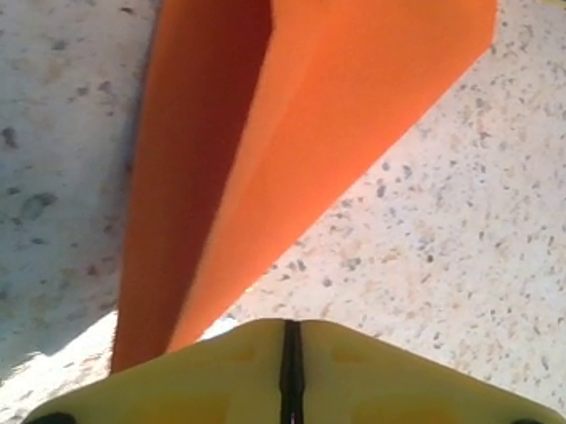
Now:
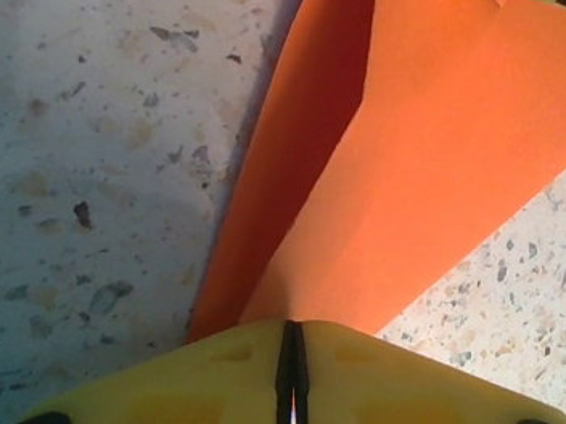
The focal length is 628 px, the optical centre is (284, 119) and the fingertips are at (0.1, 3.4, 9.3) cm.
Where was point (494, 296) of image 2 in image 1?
[376, 210]
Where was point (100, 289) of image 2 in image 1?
[28, 199]
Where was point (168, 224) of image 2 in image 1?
[80, 145]
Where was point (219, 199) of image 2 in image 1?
[124, 125]
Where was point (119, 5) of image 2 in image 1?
out of view
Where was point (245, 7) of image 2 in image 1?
out of view
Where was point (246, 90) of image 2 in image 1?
[138, 35]
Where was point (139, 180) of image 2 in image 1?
[54, 110]
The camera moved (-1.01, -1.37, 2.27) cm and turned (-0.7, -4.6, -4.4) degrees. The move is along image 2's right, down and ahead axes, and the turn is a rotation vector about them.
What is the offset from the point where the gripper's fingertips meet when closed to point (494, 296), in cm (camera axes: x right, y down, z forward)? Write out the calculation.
In image 1: (376, 210)
Lens distortion: small
With the camera's turn undone = (376, 210) rotated by (0.7, 4.6, 4.4) degrees = (421, 212)
Disparity in y = 212 − 296 = -84 px
Pixels from centre = 212 − 119 = 93 px
Depth = (focal length × move down − pixels from centre × move ahead) ÷ disparity = (628 × (-1.37) − 93 × 2.27) ÷ (-84) = (-860.36 − 211.11) ÷ (-84) = -1071.47 ÷ (-84) = 12.8 cm
Right of the camera = (x − centre x) × depth ÷ focal length = (494 − 284) × 12.8 ÷ 628 = 4.3 cm
Down from the camera = (y − centre y) × depth ÷ focal length = (296 − 119) × 12.8 ÷ 628 = 3.6 cm
Offset = (right, down, depth) − fingertips = (4.3, 3.6, 12.8) − (0.1, 3.4, 9.3) = (4.2, 0.2, 3.5) cm
Is that point where the fingertips would close? no
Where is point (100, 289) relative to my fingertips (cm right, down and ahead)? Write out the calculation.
In image 1: (28, 199)
Lens distortion: small
With the camera's turn undone = (28, 199) rotated by (0.7, 4.6, 4.4) degrees = (80, 172)
Disparity in y = 172 − 289 = -117 px
Pixels from centre = 172 − 119 = 53 px
Depth = (focal length × move down − pixels from centre × move ahead) ÷ disparity = (628 × (-1.37) − 53 × 2.27) ÷ (-117) = (-860.36 − 120.31) ÷ (-117) = -980.67 ÷ (-117) = 8.4 cm
Right of the camera = (x − centre x) × depth ÷ focal length = (100 − 284) × 8.4 ÷ 628 = -2.5 cm
Down from the camera = (y − centre y) × depth ÷ focal length = (289 − 119) × 8.4 ÷ 628 = 2.3 cm
Offset = (right, down, depth) − fingertips = (-2.5, 2.3, 8.4) − (0.1, 3.4, 9.3) = (-2.6, -1.1, -0.9) cm
Is that point where the fingertips would close? maybe
